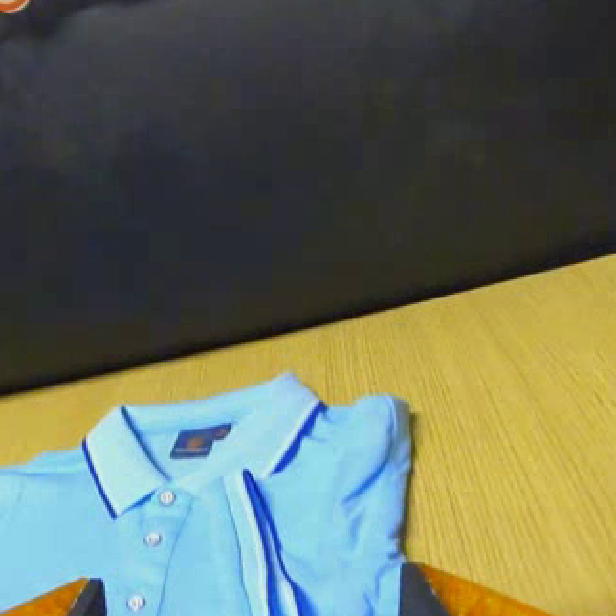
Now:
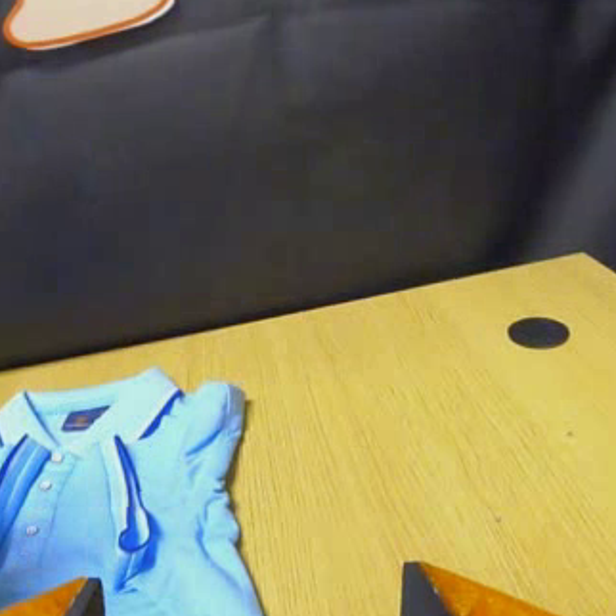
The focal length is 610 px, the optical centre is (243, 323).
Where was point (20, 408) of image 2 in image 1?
[116, 427]
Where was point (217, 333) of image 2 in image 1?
[360, 323]
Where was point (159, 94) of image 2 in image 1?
[272, 25]
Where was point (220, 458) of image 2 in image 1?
[390, 504]
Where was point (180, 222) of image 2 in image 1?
[311, 186]
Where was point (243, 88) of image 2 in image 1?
[377, 14]
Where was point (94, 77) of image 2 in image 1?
[184, 10]
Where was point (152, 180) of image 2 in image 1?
[271, 134]
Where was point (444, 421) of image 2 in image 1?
out of view
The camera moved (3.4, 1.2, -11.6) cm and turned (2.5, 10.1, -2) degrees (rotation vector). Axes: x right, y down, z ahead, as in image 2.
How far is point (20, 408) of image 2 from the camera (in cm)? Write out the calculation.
In image 1: (116, 427)
Lens distortion: too large to triangulate
Estimated depth ≈ 51.7 cm
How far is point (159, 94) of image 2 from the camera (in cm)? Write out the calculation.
In image 1: (272, 25)
Lens distortion: too large to triangulate
Estimated depth ≈ 49.1 cm
